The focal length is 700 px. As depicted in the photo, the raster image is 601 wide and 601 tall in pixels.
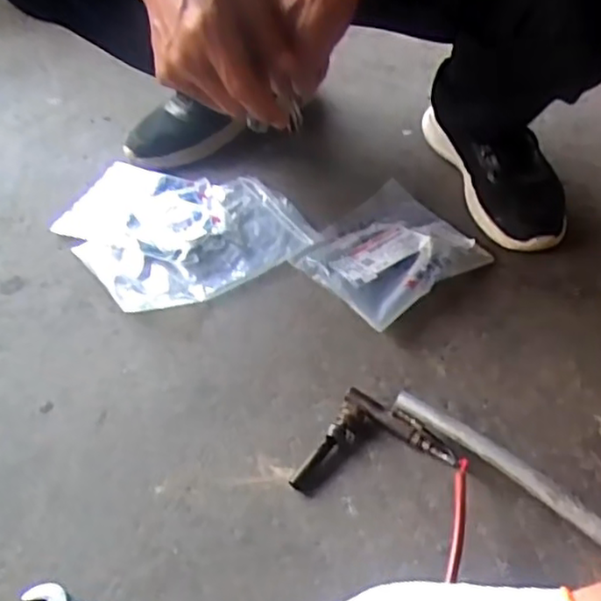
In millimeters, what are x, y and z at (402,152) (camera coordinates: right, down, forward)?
(132, -191, 897)

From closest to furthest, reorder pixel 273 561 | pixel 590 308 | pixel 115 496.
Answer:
1. pixel 273 561
2. pixel 115 496
3. pixel 590 308

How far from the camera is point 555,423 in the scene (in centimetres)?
60.7

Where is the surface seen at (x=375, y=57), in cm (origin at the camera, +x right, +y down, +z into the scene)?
(11.6, -37.7, 107.5)

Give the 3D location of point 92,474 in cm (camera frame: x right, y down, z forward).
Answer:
(-17.9, 15.0, 60.9)

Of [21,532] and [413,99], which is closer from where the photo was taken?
[21,532]

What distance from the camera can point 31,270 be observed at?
0.80 meters

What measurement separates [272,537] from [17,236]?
0.50 m

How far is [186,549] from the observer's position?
55.1 centimetres

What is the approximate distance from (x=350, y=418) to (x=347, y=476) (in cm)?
4.9

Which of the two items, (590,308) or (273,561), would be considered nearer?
(273,561)

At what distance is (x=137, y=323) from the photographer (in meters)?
0.72

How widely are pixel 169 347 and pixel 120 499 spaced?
16.3 cm

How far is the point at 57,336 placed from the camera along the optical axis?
0.72 meters

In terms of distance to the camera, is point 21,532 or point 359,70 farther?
point 359,70

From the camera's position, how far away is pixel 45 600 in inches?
20.82

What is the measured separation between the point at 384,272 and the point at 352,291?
0.05 metres

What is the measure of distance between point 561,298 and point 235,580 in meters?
0.42

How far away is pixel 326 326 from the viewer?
696 millimetres

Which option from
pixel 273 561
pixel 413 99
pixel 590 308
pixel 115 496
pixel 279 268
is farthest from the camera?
pixel 413 99

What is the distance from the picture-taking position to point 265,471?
0.59 meters

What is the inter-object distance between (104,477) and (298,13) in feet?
1.34

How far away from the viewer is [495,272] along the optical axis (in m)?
0.73
